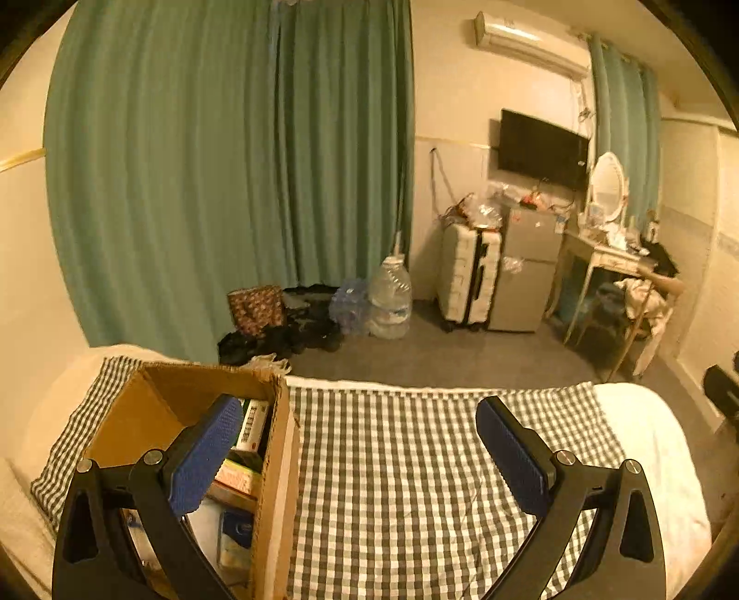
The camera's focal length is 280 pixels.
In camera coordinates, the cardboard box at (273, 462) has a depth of 21.8 cm.
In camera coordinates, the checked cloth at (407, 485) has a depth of 31.4 cm.
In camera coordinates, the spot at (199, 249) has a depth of 108.0 cm.
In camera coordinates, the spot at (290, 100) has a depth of 143.0 cm.
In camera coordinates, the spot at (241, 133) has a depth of 120.3 cm.
